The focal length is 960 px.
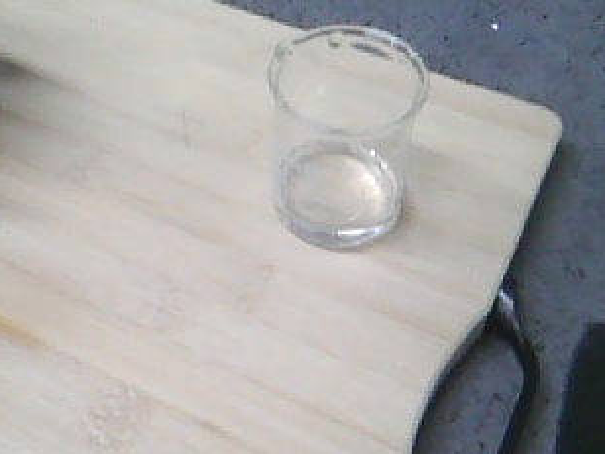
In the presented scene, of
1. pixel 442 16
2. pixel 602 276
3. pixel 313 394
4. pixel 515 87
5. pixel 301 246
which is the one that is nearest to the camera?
pixel 313 394

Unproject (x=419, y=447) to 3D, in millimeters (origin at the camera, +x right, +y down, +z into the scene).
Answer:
(35, 66, 302)

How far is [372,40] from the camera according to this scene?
0.990ft

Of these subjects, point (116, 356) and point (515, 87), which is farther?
point (515, 87)

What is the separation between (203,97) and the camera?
366mm

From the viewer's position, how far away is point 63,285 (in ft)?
1.006

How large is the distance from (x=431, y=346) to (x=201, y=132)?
0.381 feet

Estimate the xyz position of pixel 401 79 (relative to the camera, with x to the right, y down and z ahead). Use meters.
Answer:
(0.031, -0.046, 0.302)

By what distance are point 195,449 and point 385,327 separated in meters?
0.071

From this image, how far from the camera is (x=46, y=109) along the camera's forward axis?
0.356 m

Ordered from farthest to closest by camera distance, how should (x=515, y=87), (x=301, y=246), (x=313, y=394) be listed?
1. (x=515, y=87)
2. (x=301, y=246)
3. (x=313, y=394)

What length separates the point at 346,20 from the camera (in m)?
0.427

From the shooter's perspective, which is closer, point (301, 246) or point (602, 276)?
point (301, 246)

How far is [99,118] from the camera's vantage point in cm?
35.5

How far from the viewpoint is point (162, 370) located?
0.954ft

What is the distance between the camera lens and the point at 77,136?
34.9 cm

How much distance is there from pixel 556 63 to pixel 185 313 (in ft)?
0.681

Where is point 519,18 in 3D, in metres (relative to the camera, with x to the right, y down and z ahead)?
(0.097, -0.094, 0.435)

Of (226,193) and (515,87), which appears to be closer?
(226,193)

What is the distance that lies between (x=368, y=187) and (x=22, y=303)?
0.118 meters

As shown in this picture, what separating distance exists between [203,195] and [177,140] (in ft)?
0.094

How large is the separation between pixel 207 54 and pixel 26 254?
0.382 ft

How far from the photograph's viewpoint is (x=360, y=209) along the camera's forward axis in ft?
1.066
